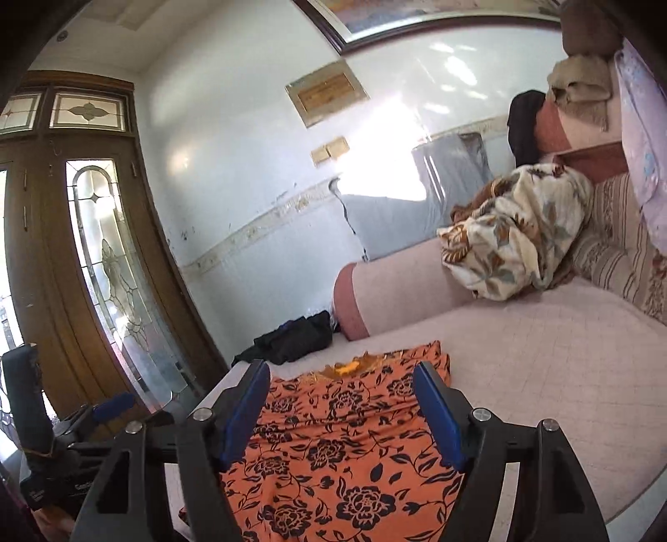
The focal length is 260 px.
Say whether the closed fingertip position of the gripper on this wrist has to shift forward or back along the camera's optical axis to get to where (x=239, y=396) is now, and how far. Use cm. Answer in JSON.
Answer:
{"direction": "back", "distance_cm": 4.3}

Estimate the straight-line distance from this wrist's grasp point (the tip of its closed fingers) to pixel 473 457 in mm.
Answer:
84

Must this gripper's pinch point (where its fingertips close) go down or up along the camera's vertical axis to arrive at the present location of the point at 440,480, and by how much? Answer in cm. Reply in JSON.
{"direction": "down", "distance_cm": 18.9}

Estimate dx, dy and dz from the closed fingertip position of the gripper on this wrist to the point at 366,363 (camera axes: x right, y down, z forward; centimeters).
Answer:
(6.7, 13.6, 46.6)

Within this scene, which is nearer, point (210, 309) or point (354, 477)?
point (354, 477)

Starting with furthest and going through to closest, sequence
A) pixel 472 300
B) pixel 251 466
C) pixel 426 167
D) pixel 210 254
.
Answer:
1. pixel 210 254
2. pixel 426 167
3. pixel 472 300
4. pixel 251 466

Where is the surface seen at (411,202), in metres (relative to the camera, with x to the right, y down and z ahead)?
(0.262, -0.320, 0.842)

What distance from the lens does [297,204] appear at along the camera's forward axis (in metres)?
1.059

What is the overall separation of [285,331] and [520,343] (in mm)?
711

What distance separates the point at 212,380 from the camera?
1.186 m

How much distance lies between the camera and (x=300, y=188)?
1035mm

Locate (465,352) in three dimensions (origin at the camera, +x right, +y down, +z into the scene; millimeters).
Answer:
(268, 126, 476)

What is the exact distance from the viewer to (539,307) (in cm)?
45.6

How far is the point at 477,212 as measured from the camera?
625 mm

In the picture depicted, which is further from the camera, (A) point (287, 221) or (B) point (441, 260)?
(A) point (287, 221)

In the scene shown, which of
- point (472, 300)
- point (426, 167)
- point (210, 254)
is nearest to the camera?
point (472, 300)

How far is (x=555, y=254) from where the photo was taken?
1.491 ft

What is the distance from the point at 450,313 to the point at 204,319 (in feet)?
4.001

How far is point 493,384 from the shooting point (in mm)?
348

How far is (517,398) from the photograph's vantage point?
290mm

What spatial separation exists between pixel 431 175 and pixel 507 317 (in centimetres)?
57.1

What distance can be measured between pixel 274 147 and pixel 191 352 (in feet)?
3.547

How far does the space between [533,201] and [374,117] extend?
0.728 m

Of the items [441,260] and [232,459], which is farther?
[441,260]

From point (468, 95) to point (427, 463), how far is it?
1.259 meters

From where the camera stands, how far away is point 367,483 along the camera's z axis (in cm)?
26.5

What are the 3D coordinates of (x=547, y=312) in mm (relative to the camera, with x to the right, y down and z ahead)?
(466, 45, 423)
